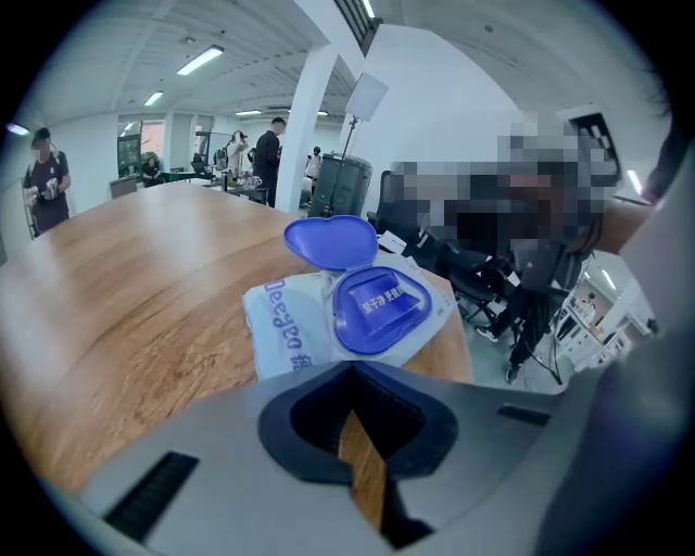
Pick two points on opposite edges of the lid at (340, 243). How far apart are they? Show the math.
True size ≈ 10.6 cm
Endpoints: (287, 247), (376, 241)
Size in pixels = √((376 - 287)² + (247 - 241)²) = 89 px
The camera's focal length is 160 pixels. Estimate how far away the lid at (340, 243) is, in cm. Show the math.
Depth = focal length · true size / size in pixels = 160 · 10.6 / 89 = 19.1 cm
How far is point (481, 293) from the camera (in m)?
1.173
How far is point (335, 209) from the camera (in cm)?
190.9
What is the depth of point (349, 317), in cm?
12.3
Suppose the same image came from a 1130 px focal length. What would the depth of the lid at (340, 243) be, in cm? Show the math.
Depth = focal length · true size / size in pixels = 1130 · 10.6 / 89 = 134.6 cm
